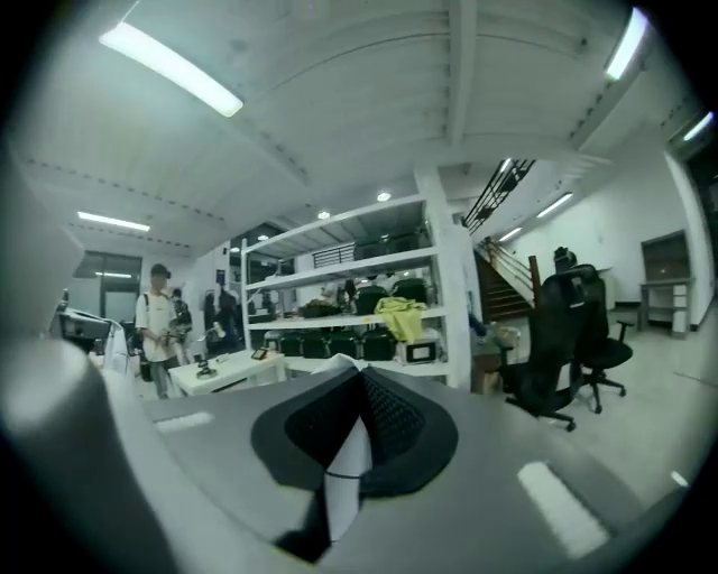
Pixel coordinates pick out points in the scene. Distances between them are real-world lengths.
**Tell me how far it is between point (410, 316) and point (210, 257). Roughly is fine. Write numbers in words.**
Five hundred forty-eight centimetres

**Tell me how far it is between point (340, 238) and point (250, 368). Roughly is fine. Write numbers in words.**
One hundred forty-eight centimetres

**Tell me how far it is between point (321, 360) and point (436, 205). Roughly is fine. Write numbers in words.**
One hundred eighty-five centimetres

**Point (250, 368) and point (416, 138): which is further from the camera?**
Point (416, 138)

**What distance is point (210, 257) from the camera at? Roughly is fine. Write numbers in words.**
Three hundred eighty-eight centimetres

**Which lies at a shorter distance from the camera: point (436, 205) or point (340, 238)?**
Point (436, 205)

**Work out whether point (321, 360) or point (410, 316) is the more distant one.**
Point (321, 360)

